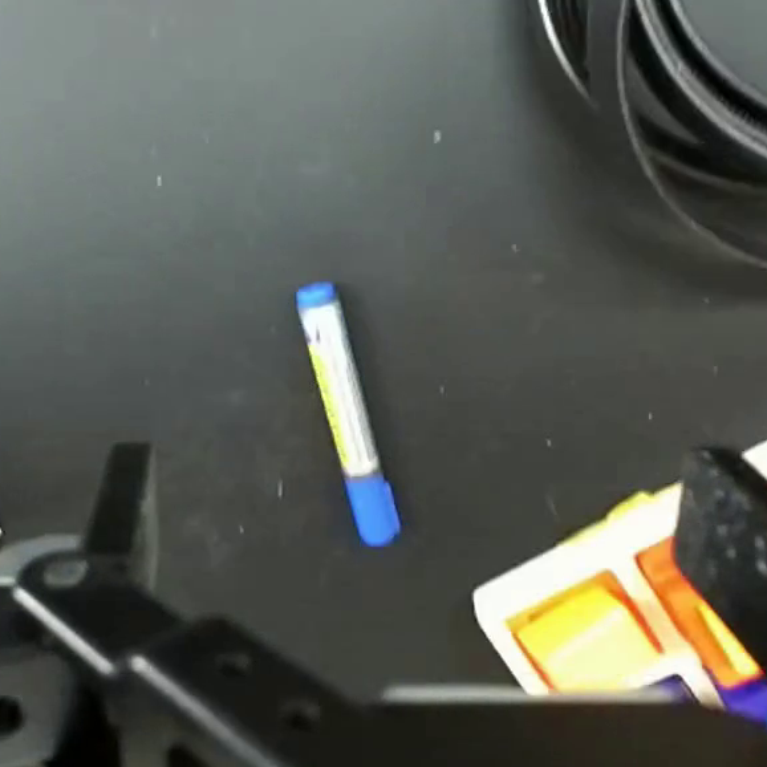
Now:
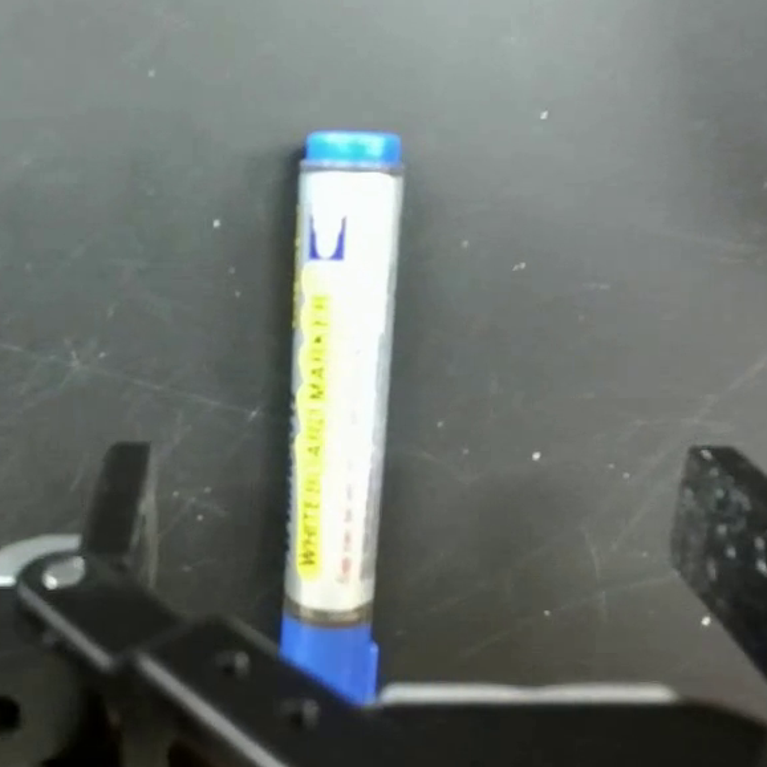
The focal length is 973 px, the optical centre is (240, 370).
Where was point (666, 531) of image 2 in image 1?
[507, 396]
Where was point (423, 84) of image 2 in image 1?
[334, 242]
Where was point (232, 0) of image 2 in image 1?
[246, 234]
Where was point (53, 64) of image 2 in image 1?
[185, 278]
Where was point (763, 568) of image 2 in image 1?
on the gripper
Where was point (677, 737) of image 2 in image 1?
on the gripper
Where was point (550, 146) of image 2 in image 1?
[396, 250]
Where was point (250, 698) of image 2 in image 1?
on the gripper
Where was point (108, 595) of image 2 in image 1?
on the gripper
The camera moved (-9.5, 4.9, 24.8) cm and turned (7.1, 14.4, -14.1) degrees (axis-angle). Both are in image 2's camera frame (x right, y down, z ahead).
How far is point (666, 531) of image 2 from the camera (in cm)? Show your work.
Match in image 1: (507, 396)
Lens distortion: small
Corrected for the turn = (507, 396) rotated by (-7.1, -14.4, 14.1) degrees = (231, 548)
Parallax in x = 231 - 666 = -435 px
Pixels from centre = 231 - 240 = -9 px
Depth = (focal length * move right - pixels from centre * move ahead) / parallax = (973 * (-9.5) - (-9) * 24.8) / (-435) = (-9243.5 - (-223.2)) / (-435) = -9020.3 / (-435) = 20.7 cm
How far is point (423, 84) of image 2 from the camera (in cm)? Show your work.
Match in image 1: (334, 242)
Lens distortion: small
Corrected for the turn = (334, 242) rotated by (-7.1, -14.4, 14.1) degrees = (104, 359)
Parallax in x = 104 - 423 = -319 px
Pixels from centre = 104 - 240 = -136 px
Depth = (focal length * move right - pixels from centre * move ahead) / parallax = (973 * (-9.5) - (-136) * 24.8) / (-319) = (-9243.5 - (-3372.8)) / (-319) = -5870.7 / (-319) = 18.4 cm
